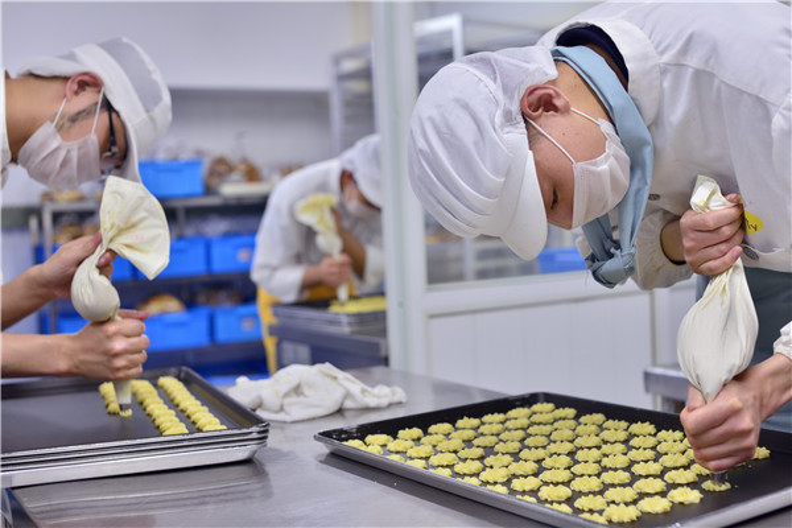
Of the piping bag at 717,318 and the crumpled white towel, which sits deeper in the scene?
the crumpled white towel
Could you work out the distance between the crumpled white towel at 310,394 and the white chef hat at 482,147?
about 0.65 m
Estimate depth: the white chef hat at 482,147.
about 1.74 m
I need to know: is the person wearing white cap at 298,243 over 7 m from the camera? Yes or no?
no
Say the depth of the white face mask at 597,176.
about 1.75 m
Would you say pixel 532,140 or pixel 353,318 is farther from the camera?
pixel 353,318
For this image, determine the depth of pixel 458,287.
about 3.08 m
